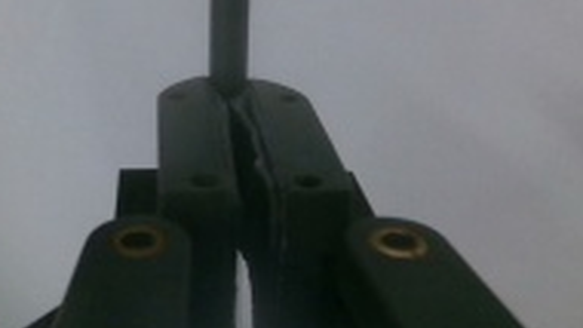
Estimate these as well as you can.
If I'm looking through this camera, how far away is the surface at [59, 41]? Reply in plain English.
Approximately 20.4 centimetres.

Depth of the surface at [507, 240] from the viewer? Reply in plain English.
Depth: 17.9 centimetres.

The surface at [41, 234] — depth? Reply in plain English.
17.7 centimetres, roughly.

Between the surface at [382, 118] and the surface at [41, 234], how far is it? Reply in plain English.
They're about 10.0 centimetres apart.

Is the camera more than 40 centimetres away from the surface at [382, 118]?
No.

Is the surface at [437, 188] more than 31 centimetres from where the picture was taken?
No.

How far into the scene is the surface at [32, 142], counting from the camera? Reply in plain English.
Depth: 18.9 centimetres.

